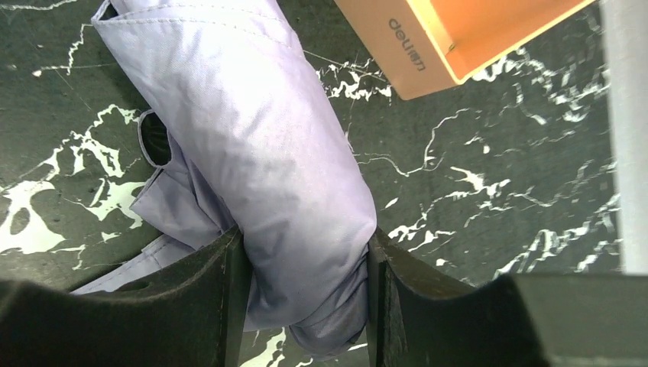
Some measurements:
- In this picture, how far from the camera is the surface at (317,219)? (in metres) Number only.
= 0.105
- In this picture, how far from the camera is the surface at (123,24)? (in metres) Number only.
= 0.100
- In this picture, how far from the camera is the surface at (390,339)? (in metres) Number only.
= 0.091
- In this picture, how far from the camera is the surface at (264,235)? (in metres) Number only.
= 0.107
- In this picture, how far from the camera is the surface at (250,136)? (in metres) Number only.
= 0.100
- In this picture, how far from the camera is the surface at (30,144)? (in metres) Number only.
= 0.124
